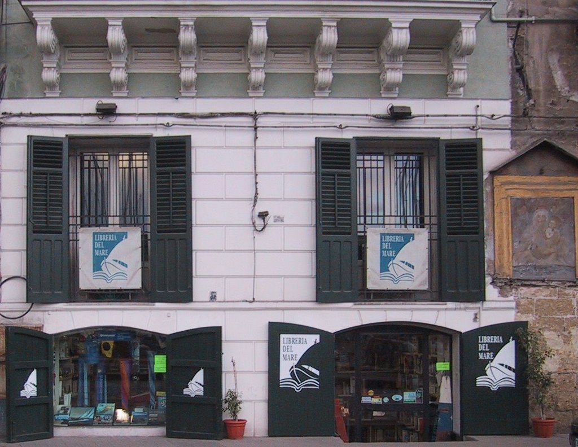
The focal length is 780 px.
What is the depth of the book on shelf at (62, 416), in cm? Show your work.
Opposite edges: (62, 405), (61, 425)
Physical span ≈ 31.5 cm
Apparent span = √((62 - 61)² + (425 - 405)²) = 20 px
Distance from the camera = focal length · physical span / apparent span = 780 · 31.5 / 20 = 1228.5 cm
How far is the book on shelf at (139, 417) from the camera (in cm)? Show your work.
Opposite edges: (139, 406), (139, 425)
Physical span ≈ 29.3 cm
Apparent span = 425 - 406 = 19 px
Distance from the camera = focal length · physical span / apparent span = 780 · 29.3 / 19 = 1202.8 cm
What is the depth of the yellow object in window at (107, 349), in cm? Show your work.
Opposite edges: (108, 340), (108, 358)
Physical span ≈ 28.8 cm
Apparent span = 358 - 340 = 18 px
Distance from the camera = focal length · physical span / apparent span = 780 · 28.8 / 18 = 1248.0 cm
